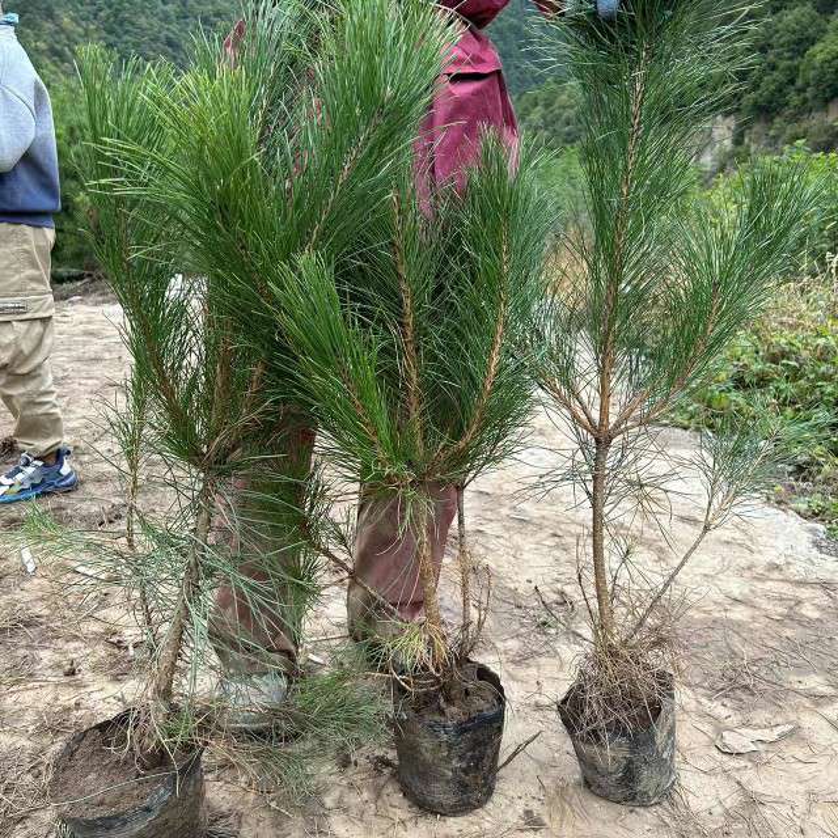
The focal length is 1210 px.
Question: What's the camera depth reading for the potted pine seedling at pixel <427, 431>?
Answer: ~1.38 metres

Question: camera to pixel <538, 321> distance pls
Answer: ~1.43 metres

Question: How far away from the viewer does the gray sneaker at pixel <254, 699> sit?
Answer: ~1.49 metres

Question: What's the range from the camera to the soil in plastic bag at pixel <451, 743>?
Answer: ~1.50 metres

